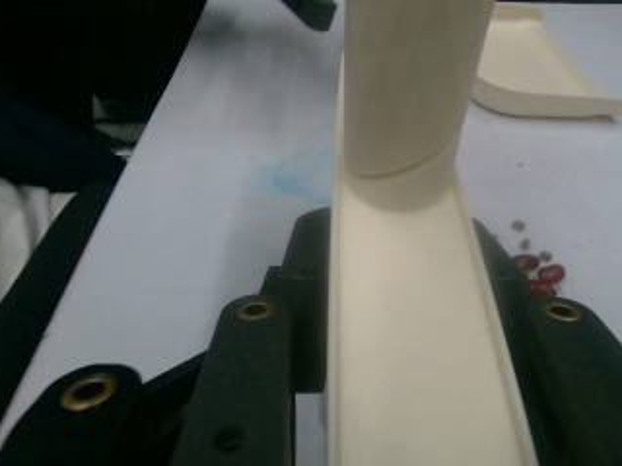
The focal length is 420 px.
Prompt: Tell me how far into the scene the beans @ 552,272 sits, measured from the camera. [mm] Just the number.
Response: 176

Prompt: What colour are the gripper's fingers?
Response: Black

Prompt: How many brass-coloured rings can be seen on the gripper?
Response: Three

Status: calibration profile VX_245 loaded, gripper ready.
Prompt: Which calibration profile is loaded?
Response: The loaded calibration profile is VX_245.

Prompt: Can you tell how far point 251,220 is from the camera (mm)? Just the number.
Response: 206

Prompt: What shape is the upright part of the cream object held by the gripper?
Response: It is rounded, like a cylinder.

